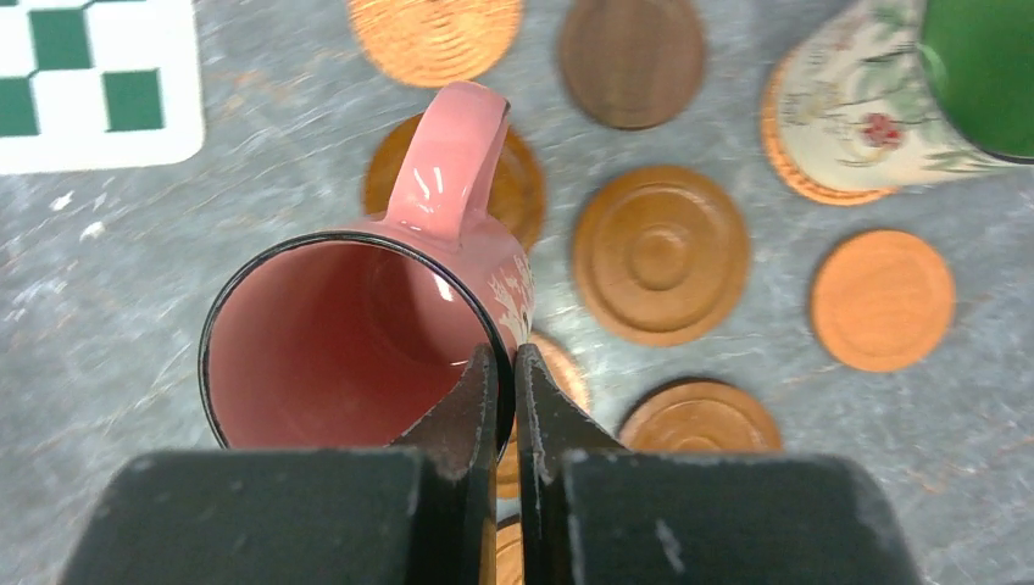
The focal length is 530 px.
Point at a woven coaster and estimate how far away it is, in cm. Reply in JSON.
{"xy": [432, 42], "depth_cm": 30.9}
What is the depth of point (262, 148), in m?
0.32
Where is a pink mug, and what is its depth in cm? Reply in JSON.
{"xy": [354, 316], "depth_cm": 18.7}
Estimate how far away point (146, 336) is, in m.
0.33
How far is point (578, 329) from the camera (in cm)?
33.2
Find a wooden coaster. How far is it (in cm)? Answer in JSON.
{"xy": [884, 285], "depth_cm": 32.8}
